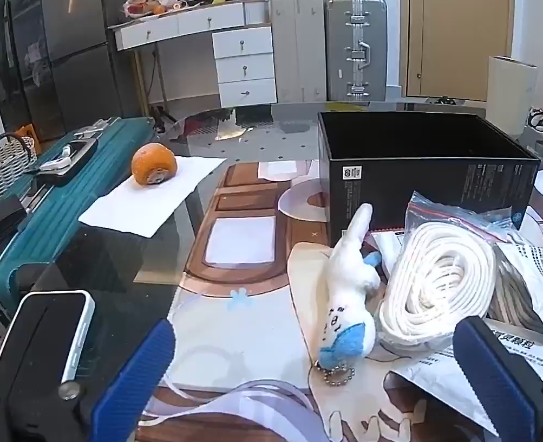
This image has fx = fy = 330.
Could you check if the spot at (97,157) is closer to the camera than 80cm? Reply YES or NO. YES
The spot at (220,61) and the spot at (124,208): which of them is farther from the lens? spot at (220,61)
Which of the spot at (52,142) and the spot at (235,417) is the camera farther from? spot at (52,142)
